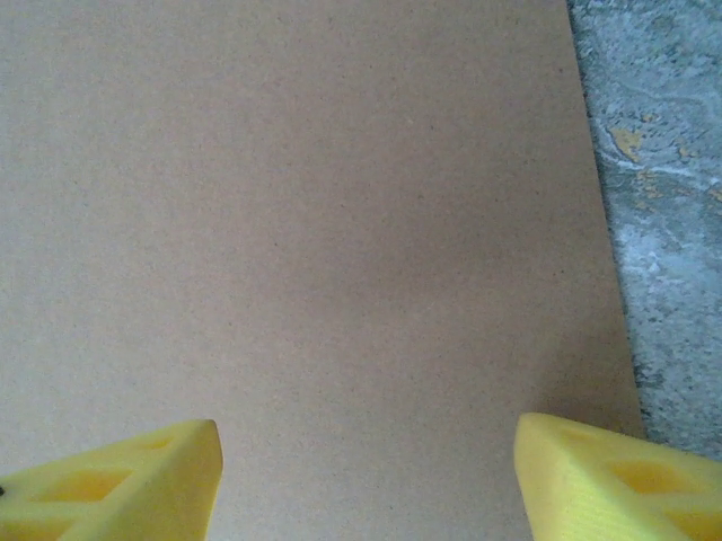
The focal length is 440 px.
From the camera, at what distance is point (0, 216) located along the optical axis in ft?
0.565

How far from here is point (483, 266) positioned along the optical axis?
104mm

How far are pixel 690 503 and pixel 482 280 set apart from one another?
0.057 m

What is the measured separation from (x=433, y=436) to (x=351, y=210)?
6.3cm

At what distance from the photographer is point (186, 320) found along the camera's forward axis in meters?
0.143

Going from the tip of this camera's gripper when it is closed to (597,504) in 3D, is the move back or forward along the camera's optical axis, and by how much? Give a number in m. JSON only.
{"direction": "back", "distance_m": 0.030}

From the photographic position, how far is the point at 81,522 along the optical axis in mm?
57

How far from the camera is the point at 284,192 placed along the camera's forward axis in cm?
12.6

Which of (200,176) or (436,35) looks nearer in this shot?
(436,35)

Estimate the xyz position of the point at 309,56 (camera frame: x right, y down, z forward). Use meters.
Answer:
(-0.015, -0.059, 0.121)

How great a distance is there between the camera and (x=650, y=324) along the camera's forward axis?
8.8cm

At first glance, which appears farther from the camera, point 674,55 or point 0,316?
point 0,316

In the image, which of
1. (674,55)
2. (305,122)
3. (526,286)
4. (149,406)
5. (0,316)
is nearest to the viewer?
(674,55)

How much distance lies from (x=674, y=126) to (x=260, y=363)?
11.7 centimetres

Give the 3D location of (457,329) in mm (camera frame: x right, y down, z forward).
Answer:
(23, 14, 108)

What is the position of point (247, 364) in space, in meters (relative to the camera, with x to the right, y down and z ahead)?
(-0.035, 0.029, 0.135)

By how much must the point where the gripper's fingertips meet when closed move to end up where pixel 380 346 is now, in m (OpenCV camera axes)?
(0.004, -0.015, 0.024)

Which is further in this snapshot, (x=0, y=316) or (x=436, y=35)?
(x=0, y=316)

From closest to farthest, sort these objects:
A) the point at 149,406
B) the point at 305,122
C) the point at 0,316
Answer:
the point at 305,122 < the point at 149,406 < the point at 0,316

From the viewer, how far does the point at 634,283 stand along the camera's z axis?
0.293ft

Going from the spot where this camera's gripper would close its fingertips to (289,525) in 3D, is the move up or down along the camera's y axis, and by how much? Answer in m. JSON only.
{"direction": "down", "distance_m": 0.043}

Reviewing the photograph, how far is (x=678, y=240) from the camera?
8.3 centimetres

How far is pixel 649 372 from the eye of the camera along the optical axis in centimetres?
8.9

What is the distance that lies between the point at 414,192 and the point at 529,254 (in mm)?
32

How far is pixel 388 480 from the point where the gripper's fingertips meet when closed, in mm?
34

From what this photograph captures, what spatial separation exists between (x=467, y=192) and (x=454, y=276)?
2.1 cm

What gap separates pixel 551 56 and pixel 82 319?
16.9 cm
